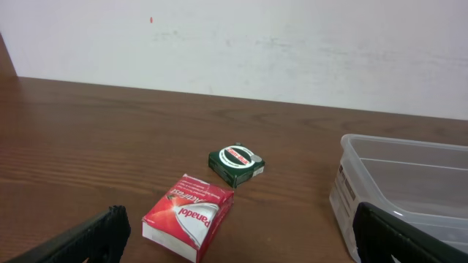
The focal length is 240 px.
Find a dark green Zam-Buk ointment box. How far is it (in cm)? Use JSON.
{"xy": [235, 163], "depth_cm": 34.8}
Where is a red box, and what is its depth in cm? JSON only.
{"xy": [183, 220], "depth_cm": 24.6}
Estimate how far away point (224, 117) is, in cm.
52.4
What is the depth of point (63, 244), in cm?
6.3
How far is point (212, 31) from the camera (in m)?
0.538
